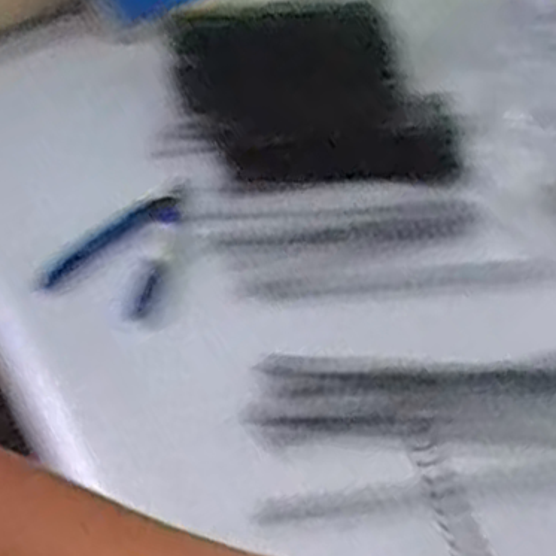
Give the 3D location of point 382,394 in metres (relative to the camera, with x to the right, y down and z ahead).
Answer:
(0.052, 0.058, 0.502)

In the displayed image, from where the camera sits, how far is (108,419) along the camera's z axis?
1.637 ft

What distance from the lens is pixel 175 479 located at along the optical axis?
18.53 inches

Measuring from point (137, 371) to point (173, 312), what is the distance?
0.048 metres

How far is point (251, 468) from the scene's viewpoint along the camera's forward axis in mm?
468

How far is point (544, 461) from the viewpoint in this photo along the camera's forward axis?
46.1 centimetres

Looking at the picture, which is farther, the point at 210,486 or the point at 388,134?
the point at 388,134

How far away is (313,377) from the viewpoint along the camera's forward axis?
511 millimetres

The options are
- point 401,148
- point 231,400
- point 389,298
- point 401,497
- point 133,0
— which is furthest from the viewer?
point 133,0

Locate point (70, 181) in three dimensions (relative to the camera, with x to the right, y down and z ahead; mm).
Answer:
(-176, -82, 854)

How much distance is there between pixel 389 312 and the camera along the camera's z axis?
0.548 m

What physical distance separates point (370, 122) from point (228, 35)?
0.444ft

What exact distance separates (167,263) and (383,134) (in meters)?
0.183

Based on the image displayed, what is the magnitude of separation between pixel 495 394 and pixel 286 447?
106 millimetres

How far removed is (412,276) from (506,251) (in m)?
0.054

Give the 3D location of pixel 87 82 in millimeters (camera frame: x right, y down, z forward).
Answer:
(-155, -159, 815)

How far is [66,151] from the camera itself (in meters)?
0.830

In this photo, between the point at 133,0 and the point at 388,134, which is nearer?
the point at 388,134

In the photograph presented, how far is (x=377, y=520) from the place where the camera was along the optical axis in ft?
1.471

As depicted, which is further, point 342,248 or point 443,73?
point 443,73

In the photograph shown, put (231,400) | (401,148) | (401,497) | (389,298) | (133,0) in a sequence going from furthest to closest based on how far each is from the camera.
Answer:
(133,0) → (401,148) → (389,298) → (231,400) → (401,497)

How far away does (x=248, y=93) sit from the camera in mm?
713

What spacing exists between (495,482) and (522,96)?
26.0cm
